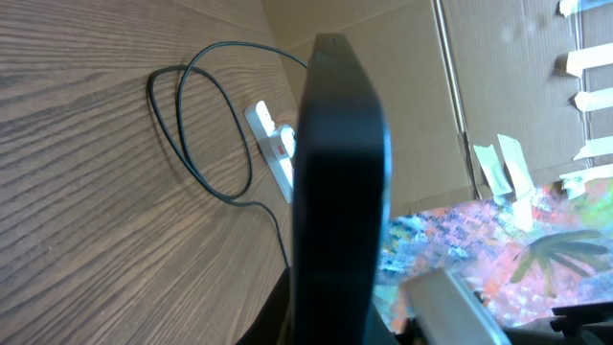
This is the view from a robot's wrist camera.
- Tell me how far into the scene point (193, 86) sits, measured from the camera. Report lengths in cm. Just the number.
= 40.1
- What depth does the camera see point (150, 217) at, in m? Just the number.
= 0.275
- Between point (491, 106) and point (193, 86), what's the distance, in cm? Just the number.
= 79.9
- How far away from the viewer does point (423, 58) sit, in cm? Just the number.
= 84.4
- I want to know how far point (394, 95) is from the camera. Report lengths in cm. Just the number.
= 88.7
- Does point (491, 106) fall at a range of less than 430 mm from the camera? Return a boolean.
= False
